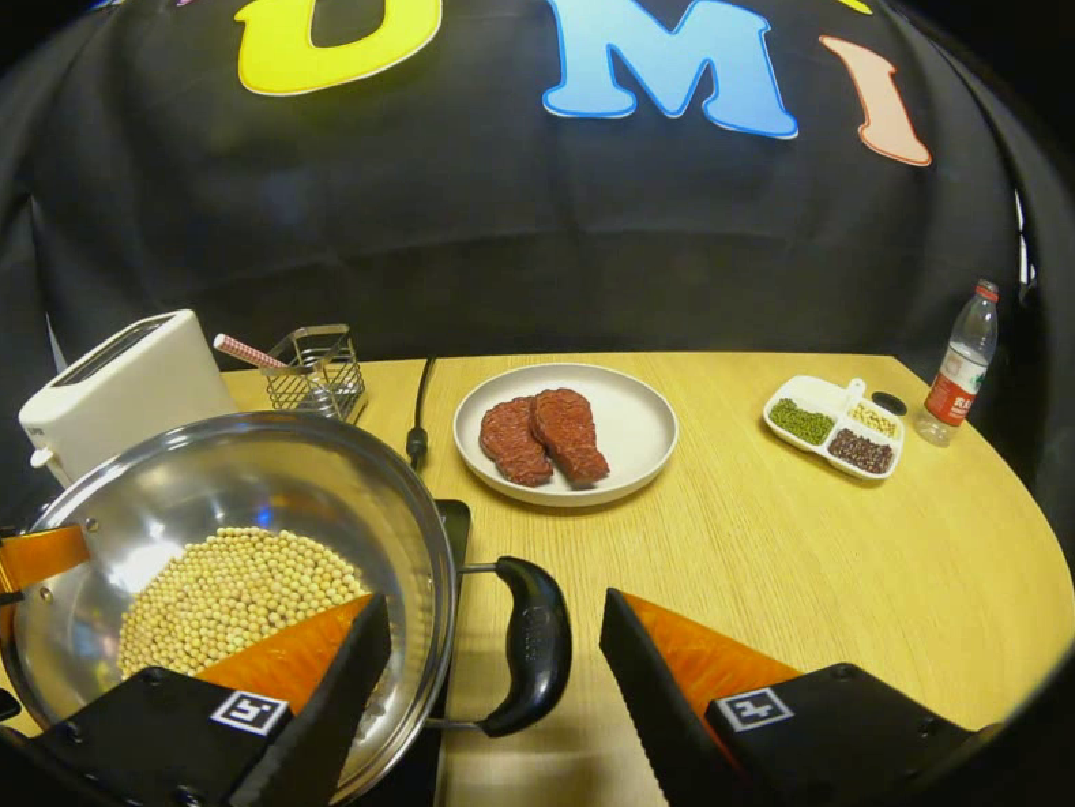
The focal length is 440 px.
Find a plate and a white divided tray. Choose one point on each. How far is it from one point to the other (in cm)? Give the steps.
Plate: pixel (634, 413), depth ≈ 42.1 cm
White divided tray: pixel (827, 400), depth ≈ 40.0 cm
Offset across the image ≈ 24.7 cm
Depth offset = 42.1 − 40.0 = 2.1 cm
Distance = √(offset across the image² + depth offset²) = √(24.7² + 2.1²) = 24.8 cm
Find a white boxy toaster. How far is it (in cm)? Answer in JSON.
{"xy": [143, 386], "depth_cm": 27.4}
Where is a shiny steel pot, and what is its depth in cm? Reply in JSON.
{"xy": [289, 472], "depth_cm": 24.5}
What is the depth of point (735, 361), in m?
0.514
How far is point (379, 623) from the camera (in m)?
0.128
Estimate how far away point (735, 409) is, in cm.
42.5
